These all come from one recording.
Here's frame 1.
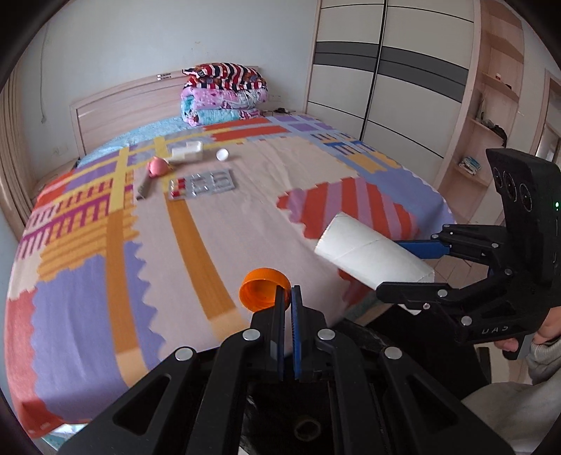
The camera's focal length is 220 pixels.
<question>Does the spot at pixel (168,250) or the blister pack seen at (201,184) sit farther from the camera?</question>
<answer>blister pack seen at (201,184)</answer>
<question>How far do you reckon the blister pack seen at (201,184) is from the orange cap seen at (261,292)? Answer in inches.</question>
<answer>8.3</answer>
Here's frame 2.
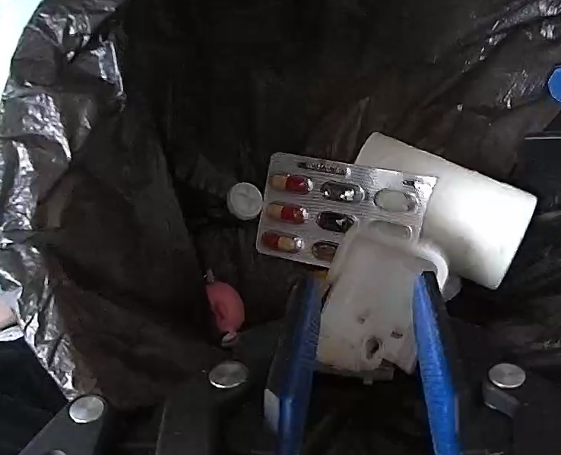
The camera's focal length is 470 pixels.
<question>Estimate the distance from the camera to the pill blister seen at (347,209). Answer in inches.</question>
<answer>9.7</answer>
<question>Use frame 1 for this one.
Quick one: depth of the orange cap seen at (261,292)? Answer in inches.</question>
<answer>5.0</answer>
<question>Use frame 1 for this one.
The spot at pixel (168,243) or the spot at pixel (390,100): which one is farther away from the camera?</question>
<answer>spot at pixel (390,100)</answer>
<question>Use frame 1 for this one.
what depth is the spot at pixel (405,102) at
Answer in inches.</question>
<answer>51.2</answer>
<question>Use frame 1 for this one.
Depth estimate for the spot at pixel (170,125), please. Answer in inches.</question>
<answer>54.1</answer>
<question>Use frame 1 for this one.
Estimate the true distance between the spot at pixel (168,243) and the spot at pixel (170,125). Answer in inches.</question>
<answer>66.9</answer>
